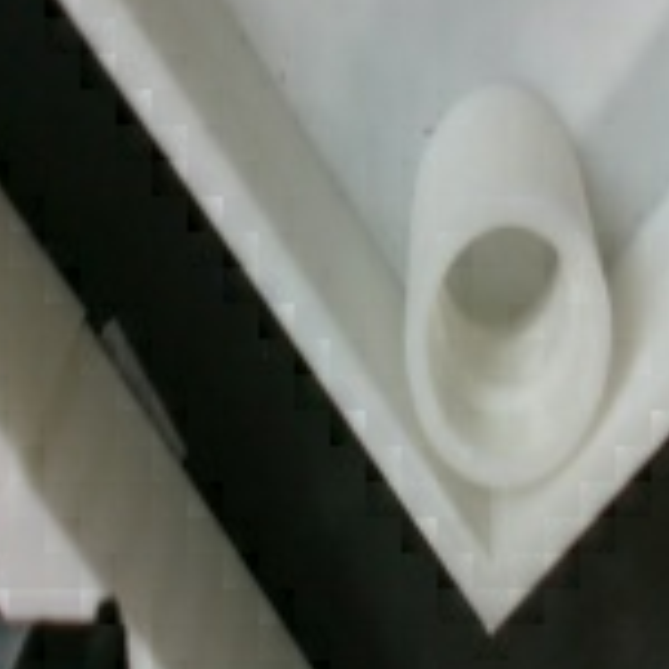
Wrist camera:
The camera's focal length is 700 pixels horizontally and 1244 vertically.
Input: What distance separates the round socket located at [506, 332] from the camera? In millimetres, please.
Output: 132
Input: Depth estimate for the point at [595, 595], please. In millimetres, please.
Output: 161
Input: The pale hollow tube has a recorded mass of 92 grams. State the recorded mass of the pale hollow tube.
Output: 92 grams
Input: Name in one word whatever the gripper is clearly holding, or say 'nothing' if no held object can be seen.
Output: Nothing
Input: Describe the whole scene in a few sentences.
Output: A close, blurry view shows the pointed corner of a pale, raised-edged part with a hollow, rounded tube standing inside the corner. Dark areas border the part on both sides. Along the lower left is a greyish-beige strip, with a brighter patch and a small dark shape near the bottom corner.
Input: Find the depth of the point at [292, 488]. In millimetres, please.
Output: 162
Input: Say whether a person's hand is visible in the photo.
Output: No, none is visible.
